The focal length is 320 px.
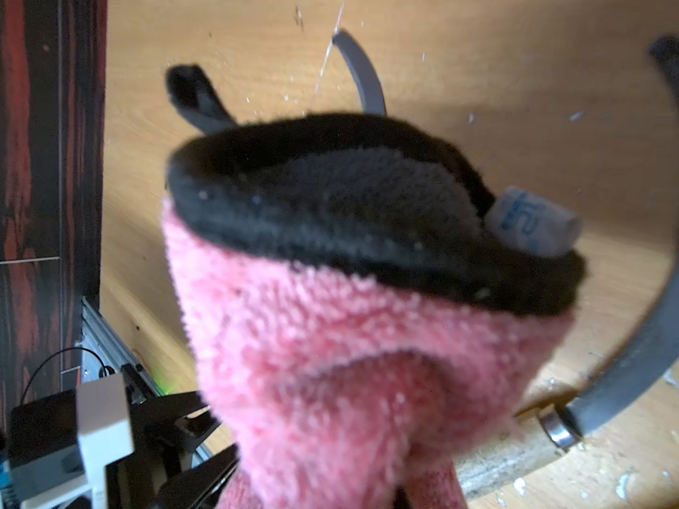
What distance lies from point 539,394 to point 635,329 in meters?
0.051

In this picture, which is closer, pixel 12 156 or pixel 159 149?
pixel 159 149

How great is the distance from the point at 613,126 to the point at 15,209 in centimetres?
74.3

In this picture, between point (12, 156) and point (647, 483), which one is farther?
point (12, 156)

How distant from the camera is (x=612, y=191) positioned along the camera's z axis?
0.478 ft

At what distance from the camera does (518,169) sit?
166mm

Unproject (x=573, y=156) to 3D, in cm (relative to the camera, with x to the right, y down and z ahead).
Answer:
(10.9, -4.3, 15.3)

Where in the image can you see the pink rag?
[361,353]

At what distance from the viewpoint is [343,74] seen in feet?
0.724

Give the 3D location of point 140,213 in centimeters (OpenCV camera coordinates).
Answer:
(-28.2, -5.5, 43.6)

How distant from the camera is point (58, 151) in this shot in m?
0.515

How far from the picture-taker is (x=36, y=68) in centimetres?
46.3

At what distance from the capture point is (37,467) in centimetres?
13.4

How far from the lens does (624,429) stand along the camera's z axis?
15.2 centimetres

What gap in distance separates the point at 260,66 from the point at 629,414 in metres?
0.319

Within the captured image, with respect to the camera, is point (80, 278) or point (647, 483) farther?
point (80, 278)

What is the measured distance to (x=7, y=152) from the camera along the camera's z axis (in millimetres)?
467

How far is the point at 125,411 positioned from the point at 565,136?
0.811 ft
